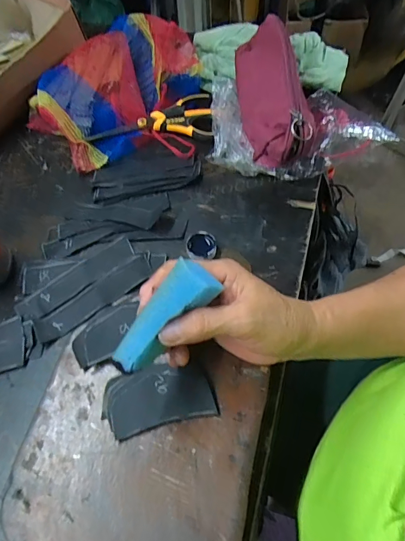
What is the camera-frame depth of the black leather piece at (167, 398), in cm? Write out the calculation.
Opposite edges: (101, 418), (213, 387)
True span across the line of sight ≈ 9.2 cm
Span in pixels = √((213 - 101)² + (418 - 387)²) = 116 px
Focal length ≈ 390 px
Distance = focal length × true span / span in pixels = 390 × 9.2 / 116 = 30.9 cm
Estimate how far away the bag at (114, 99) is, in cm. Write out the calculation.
Opposite edges: (32, 129), (173, 22)
True span across the line of sight ≈ 24.6 cm
Span in pixels = √((173 - 32)² + (129 - 22)²) = 177 px
Distance = focal length × true span / span in pixels = 390 × 24.6 / 177 = 54.2 cm
